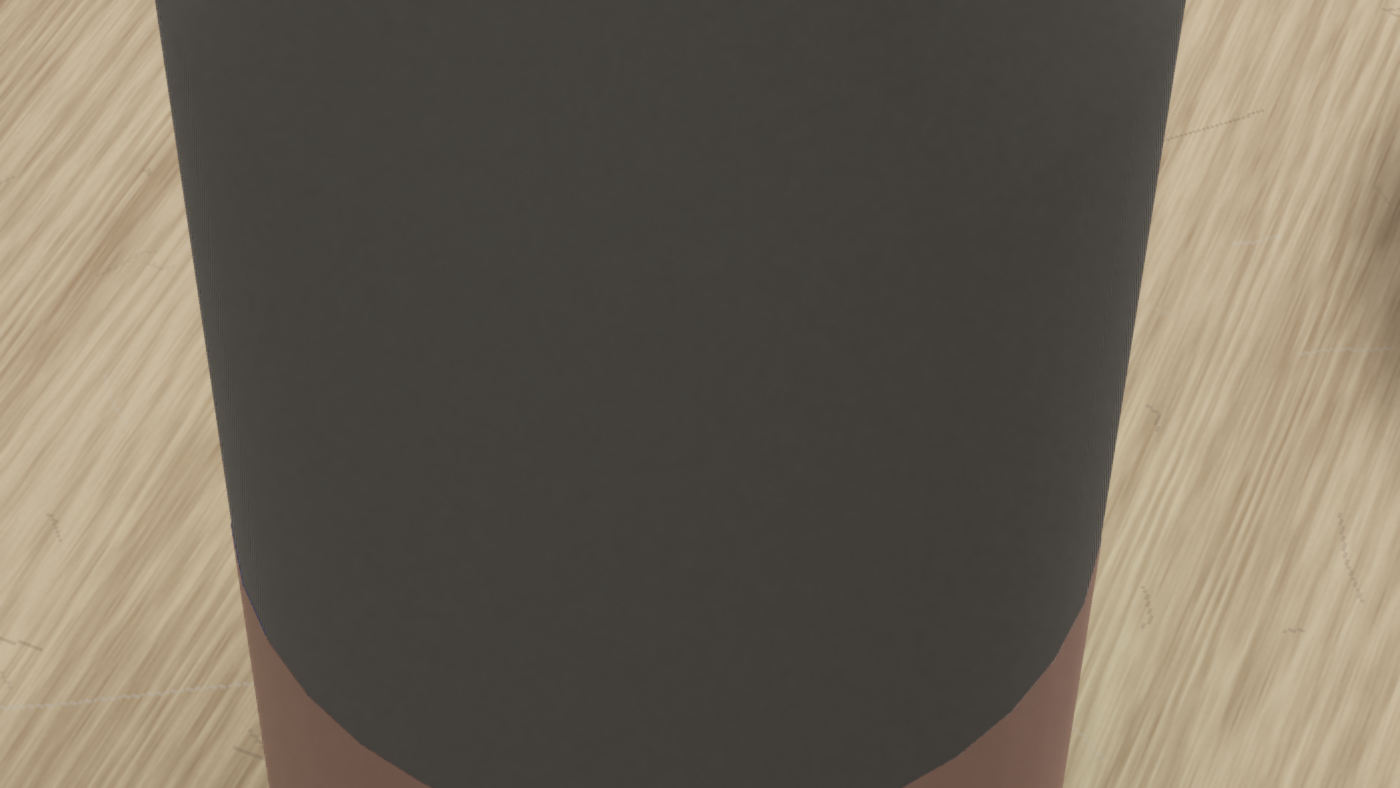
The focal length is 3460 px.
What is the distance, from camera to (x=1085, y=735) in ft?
1.701

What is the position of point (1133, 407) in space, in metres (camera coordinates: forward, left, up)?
(0.561, -0.070, -0.002)

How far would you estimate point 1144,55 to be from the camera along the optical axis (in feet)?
0.910

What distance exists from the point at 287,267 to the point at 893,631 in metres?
0.064

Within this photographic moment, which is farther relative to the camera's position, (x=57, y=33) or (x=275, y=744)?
(x=57, y=33)

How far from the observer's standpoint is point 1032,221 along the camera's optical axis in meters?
0.274

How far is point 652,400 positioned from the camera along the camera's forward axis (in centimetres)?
27.4

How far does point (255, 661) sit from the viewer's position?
0.349 metres

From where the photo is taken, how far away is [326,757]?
337 millimetres

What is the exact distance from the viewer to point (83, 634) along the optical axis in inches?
20.83

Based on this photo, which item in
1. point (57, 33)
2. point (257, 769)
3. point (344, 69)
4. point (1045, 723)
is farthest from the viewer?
point (57, 33)

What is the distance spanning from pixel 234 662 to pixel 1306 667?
0.163 m

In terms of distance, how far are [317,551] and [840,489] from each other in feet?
0.171

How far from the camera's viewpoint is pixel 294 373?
0.292m

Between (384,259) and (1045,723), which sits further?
(1045,723)

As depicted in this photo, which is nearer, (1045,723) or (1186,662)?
(1045,723)

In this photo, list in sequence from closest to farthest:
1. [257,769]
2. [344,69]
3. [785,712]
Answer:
[344,69] → [785,712] → [257,769]

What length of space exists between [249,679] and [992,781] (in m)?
0.210

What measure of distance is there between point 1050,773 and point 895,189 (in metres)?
0.110

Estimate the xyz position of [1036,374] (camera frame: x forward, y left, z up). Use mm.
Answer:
(291, -28, 2)

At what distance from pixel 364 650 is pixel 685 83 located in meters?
0.080

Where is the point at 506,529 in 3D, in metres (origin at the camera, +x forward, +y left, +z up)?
(0.290, 0.016, -0.011)

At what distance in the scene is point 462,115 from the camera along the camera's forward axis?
26.1 centimetres
